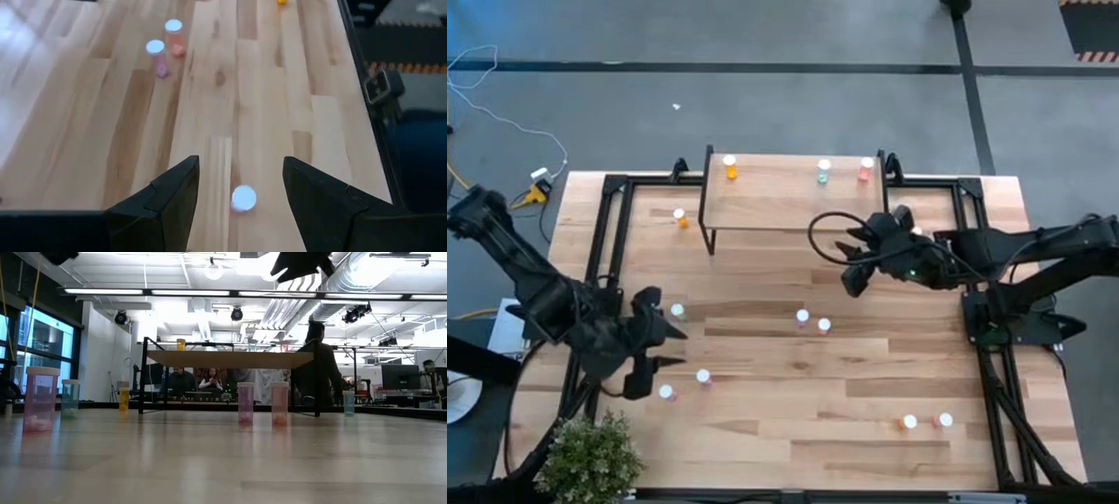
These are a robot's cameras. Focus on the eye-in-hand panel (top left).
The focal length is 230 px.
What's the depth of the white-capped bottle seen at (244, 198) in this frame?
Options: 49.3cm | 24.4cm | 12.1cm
24.4cm
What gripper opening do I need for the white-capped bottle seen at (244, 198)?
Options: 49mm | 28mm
28mm
